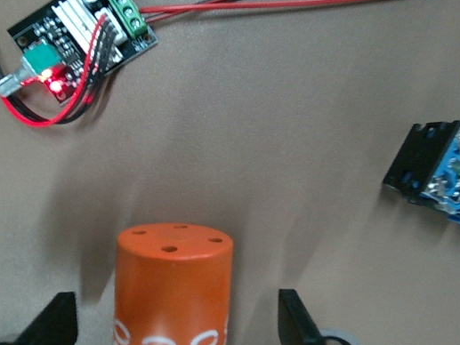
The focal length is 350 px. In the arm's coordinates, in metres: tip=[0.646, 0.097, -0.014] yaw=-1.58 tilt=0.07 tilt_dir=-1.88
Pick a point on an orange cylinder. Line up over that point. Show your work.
Orange cylinder: at (173, 267)
Going straight down, the gripper lands at: (179, 298)
Offset right in the picture ~ -0.001 m
Offset up in the picture ~ 0.033 m
Picture right, in the arm's axes = (cos(yaw), sin(yaw)) = (cos(-1.58), sin(-1.58)) = (-0.009, -1.000)
Picture up, in the arm's axes = (-sin(yaw), cos(yaw)) = (1.000, -0.009)
Move = offset right * picture right + offset up * picture up = -0.001 * (-0.009, -1.000) + 0.033 * (1.000, -0.009) = (0.033, 0.001) m
New position = tip + move = (0.646, 0.097) + (0.033, 0.001) = (0.679, 0.098) m
Distance to move = sqrt(0.033**2 + 0.001**2) = 0.033 m
Lined up already (within 0.02 m)? 0.033 >= 0.02, so no
